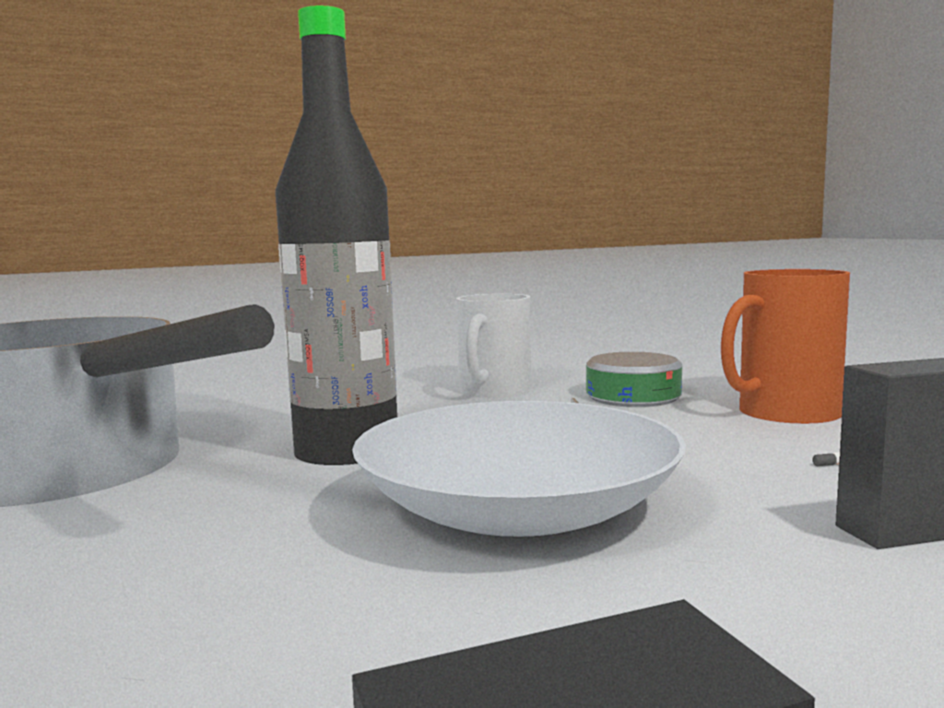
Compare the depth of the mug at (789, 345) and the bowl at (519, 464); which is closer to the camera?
The bowl.
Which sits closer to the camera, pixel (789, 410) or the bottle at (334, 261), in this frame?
The bottle at (334, 261).
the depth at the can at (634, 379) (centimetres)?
64.8 cm.
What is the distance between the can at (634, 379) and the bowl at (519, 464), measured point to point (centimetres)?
19.6 cm.
